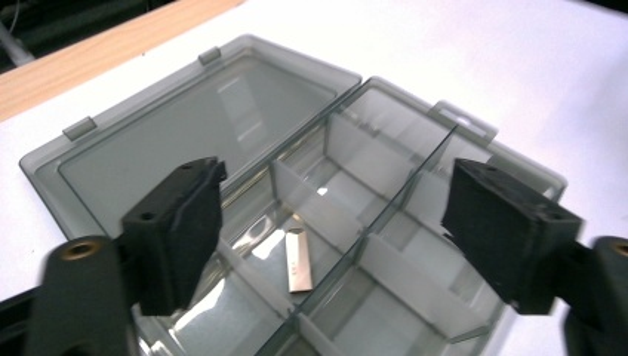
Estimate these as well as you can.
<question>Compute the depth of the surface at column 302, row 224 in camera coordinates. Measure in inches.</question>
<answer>That's 7.7 inches.</answer>
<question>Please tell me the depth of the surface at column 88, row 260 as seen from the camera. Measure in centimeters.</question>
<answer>I'd estimate 6.3 centimeters.</answer>
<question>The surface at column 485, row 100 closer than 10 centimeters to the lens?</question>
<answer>no</answer>
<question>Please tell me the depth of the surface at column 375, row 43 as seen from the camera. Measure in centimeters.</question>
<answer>It's roughly 30.9 centimeters from the lens.</answer>
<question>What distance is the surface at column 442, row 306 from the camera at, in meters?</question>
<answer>The depth is 0.145 meters.</answer>
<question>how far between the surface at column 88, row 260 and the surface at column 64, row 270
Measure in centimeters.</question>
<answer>About 0.4 centimeters.</answer>
